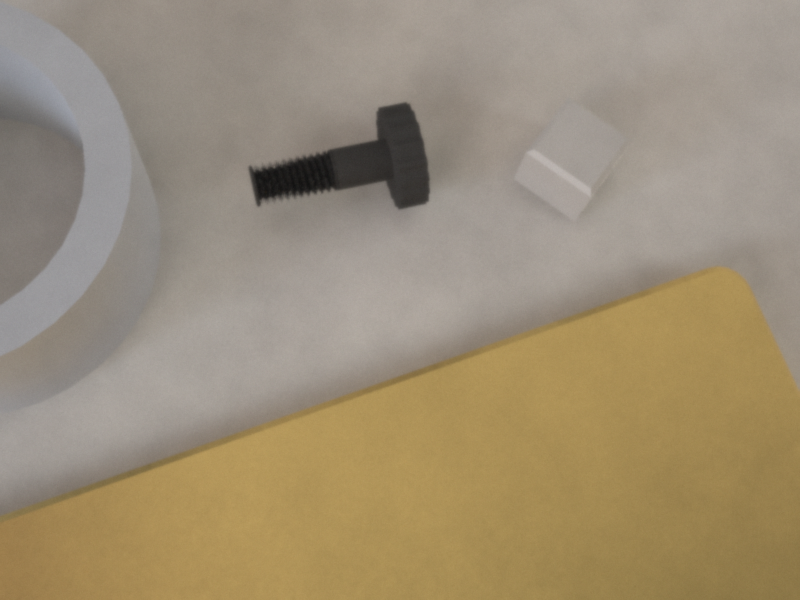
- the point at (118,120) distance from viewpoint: 24.9 cm
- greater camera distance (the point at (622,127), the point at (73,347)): the point at (622,127)
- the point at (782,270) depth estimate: 30.4 cm
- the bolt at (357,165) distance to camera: 28.1 cm
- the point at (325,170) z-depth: 28.1 cm
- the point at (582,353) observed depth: 28.0 cm
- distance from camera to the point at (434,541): 26.3 cm
